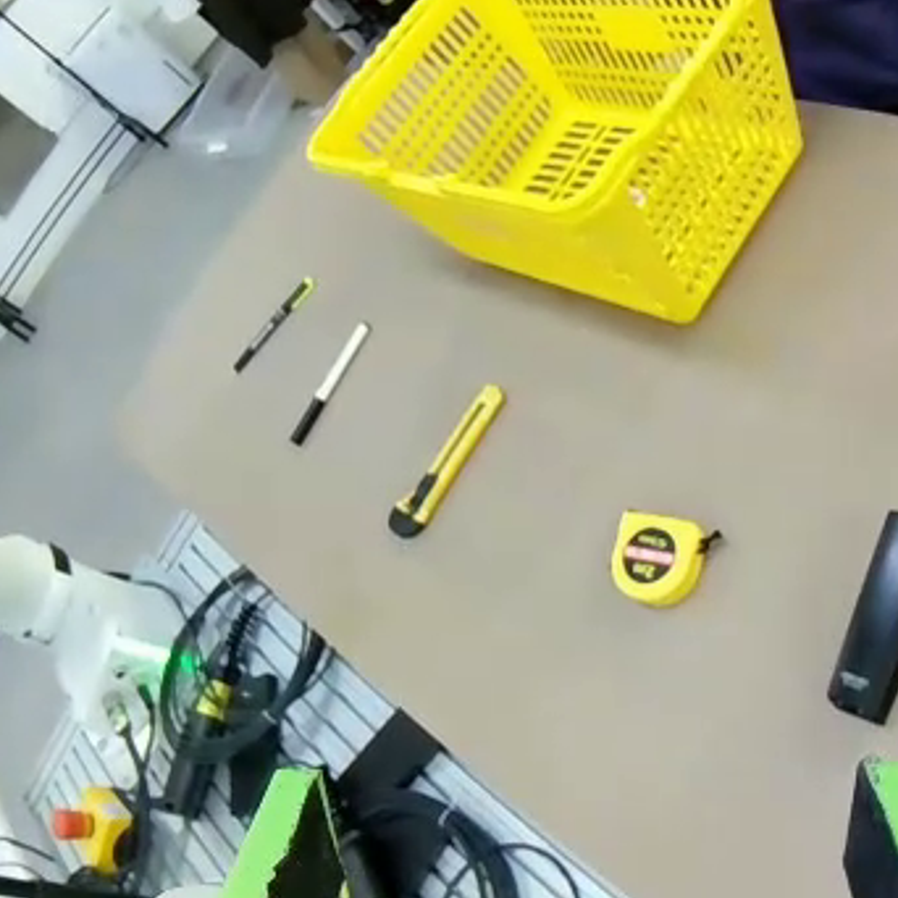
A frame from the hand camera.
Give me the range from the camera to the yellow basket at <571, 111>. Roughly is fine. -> 880 millimeters
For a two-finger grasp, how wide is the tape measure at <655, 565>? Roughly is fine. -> 59 millimeters
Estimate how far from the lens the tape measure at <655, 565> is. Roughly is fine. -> 620 millimeters
